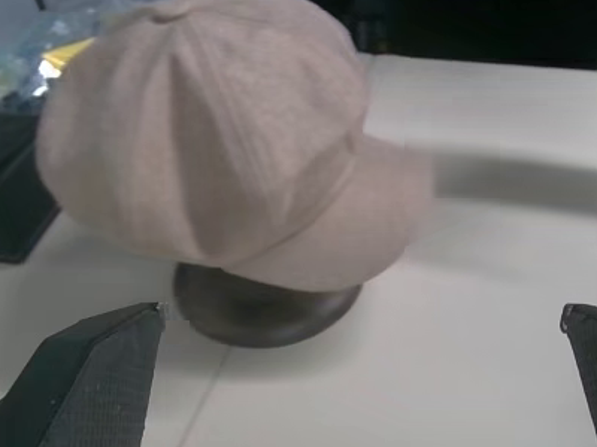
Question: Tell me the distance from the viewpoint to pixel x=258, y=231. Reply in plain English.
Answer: As far as I can tell, pixel x=258, y=231 is 30.6 cm from the camera.

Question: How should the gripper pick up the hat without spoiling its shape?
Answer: Gently, by the brim

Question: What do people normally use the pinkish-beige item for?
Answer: Wearing on the head

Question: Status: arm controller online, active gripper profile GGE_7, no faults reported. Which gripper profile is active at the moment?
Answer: The active gripper profile is GGE_7.

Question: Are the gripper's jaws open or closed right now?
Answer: Open

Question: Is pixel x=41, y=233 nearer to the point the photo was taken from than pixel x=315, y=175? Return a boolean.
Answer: false

